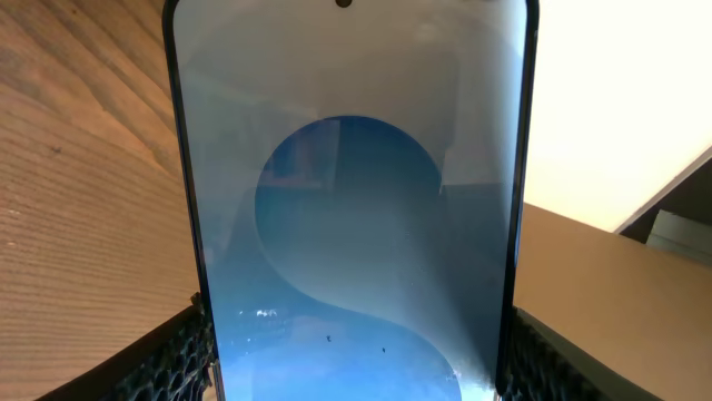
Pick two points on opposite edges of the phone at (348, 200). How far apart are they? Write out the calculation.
Physical span ≈ 7.2 cm
Endpoints: (188, 200), (521, 200)
Span in the image = 521 - 188 = 333 px
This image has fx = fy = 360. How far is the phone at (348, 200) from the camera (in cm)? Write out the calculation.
Distance = focal length · physical span / span in the image = 360 · 7.2 / 333 = 7.8 cm
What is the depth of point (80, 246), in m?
0.212
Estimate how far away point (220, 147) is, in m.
0.074
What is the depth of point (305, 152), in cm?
7.5
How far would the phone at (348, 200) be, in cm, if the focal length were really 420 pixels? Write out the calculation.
Distance = focal length · physical span / span in the image = 420 · 7.2 / 333 = 9.1 cm
